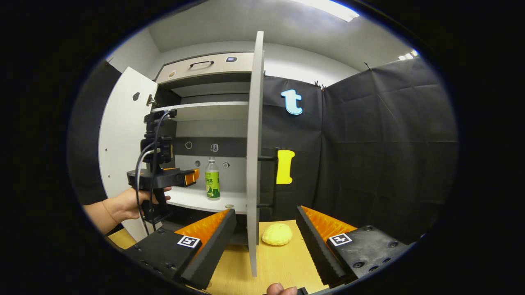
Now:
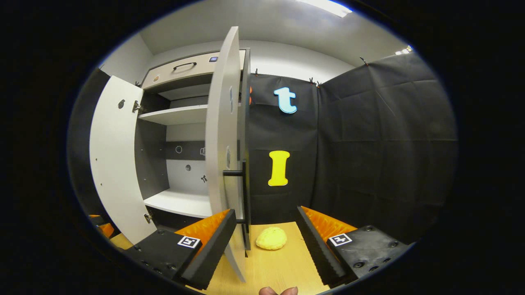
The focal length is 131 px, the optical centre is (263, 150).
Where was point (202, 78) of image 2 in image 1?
[219, 77]
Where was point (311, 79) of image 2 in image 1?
[316, 82]
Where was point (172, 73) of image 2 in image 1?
[189, 70]
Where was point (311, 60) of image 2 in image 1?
[317, 64]
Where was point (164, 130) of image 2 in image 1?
[174, 126]
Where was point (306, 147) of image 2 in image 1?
[310, 147]
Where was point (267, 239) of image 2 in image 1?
[273, 235]
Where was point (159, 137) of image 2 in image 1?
[169, 132]
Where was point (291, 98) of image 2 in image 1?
[297, 100]
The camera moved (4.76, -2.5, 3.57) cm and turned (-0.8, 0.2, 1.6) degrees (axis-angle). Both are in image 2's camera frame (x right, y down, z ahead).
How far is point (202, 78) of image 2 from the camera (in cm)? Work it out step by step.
Same point in image 1: (219, 77)
Lens distortion: too large to triangulate
Estimated depth ≈ 42.0 cm
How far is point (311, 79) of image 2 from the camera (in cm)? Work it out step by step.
Same point in image 1: (316, 82)
Lens distortion: too large to triangulate
Estimated depth ≈ 110.4 cm
